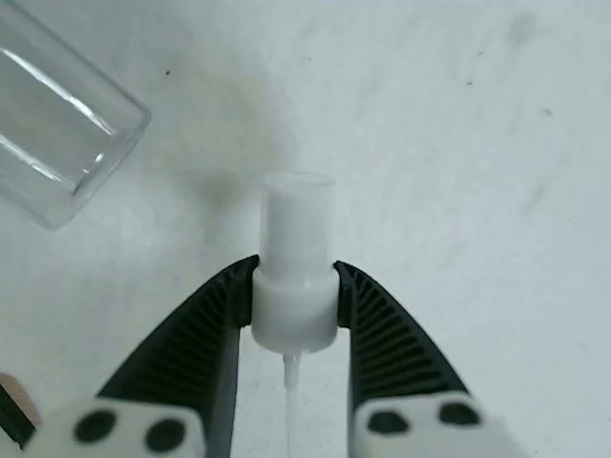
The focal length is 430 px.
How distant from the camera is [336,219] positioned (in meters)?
0.154

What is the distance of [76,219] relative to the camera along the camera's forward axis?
0.482 feet

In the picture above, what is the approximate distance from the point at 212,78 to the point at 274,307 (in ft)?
0.235

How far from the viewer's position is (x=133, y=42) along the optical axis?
126 millimetres

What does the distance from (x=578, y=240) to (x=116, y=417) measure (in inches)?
6.68

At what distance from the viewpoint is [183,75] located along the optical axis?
0.429ft

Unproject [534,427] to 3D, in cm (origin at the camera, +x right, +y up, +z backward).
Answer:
(10.6, -9.5, -20.7)

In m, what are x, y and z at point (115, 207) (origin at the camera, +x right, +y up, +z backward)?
(-0.067, 0.007, -0.146)

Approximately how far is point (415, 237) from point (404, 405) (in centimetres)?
9.0

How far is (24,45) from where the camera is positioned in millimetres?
125

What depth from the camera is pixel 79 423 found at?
0.072 m

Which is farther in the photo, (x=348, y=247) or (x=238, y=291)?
(x=348, y=247)

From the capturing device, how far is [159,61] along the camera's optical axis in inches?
5.06

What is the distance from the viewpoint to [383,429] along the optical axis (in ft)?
0.239

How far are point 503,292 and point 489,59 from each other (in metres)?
0.091

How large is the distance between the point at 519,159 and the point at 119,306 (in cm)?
15.5

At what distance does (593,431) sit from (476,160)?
164 mm

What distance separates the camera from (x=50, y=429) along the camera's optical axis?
2.78 inches

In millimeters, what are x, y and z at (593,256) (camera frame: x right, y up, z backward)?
(112, -11, -173)
